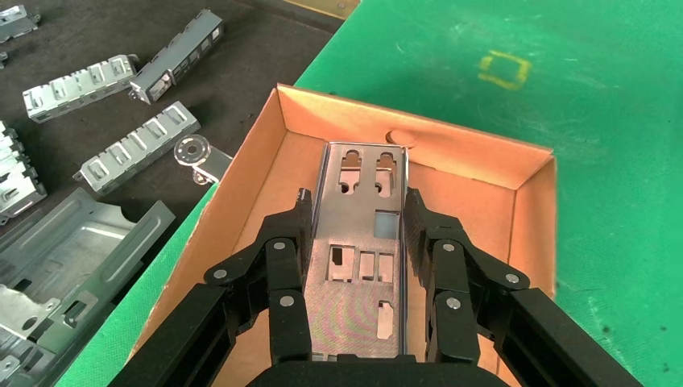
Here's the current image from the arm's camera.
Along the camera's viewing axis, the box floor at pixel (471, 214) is 23.9 cm out.
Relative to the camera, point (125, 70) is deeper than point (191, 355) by 30.0 cm.
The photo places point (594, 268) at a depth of 22.8 cm.
